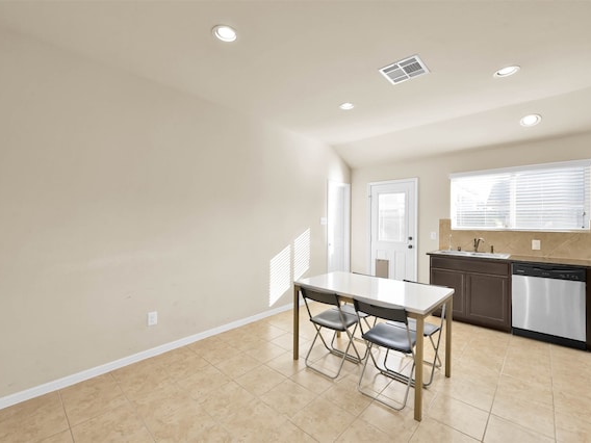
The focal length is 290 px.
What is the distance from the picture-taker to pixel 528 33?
79.4 inches

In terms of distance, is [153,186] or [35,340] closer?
[35,340]

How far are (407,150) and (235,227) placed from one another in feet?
9.88

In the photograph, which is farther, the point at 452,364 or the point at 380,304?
the point at 452,364

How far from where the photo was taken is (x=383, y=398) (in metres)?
2.23

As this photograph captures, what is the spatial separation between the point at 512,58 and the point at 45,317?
14.5 ft

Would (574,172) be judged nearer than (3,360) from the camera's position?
No

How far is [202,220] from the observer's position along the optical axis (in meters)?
3.41

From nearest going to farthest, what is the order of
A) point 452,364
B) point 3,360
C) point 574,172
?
point 3,360 → point 452,364 → point 574,172

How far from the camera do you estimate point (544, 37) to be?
2052 millimetres

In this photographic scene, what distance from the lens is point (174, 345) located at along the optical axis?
10.4 ft

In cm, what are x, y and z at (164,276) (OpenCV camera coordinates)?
(-139, 58, 310)

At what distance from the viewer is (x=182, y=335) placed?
3247 millimetres

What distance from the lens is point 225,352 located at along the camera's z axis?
3.08m

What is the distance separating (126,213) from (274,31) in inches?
83.0

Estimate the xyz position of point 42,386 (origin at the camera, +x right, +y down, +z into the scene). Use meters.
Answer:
(-2.05, 1.34, 2.39)

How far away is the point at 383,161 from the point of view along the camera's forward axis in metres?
5.14

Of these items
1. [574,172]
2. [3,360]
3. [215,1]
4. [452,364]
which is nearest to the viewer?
[215,1]

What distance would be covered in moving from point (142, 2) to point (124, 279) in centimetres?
229

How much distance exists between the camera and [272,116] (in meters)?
3.87

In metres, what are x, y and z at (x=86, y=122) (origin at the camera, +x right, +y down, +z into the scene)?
(-1.85, -0.88, 2.60)

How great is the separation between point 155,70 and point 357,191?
3926 millimetres

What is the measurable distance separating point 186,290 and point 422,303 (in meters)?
2.49
